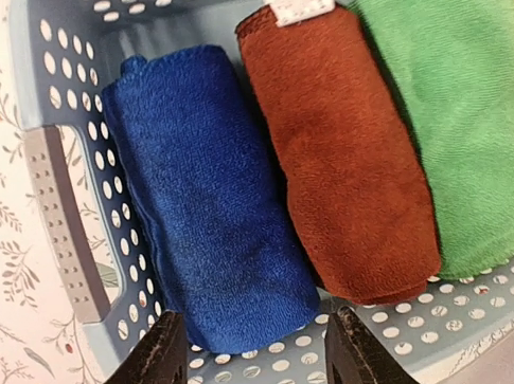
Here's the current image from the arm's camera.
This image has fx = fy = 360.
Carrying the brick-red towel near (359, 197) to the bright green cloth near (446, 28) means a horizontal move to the right in the frame.
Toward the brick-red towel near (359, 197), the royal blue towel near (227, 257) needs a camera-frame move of 5.7 cm right, 2.7 cm up and 0.2 cm back.
